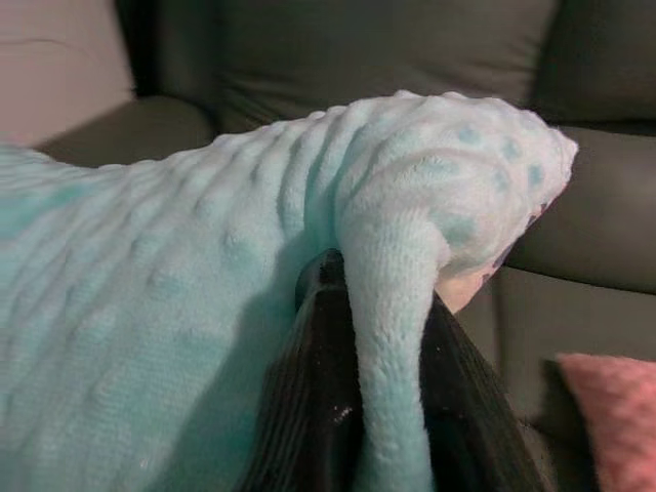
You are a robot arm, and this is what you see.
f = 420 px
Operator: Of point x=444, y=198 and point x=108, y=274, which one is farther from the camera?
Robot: Point x=108, y=274
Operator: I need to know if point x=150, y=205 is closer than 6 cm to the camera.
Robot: No
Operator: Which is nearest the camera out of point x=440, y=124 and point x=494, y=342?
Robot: Point x=440, y=124
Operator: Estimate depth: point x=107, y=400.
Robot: 8.5 cm
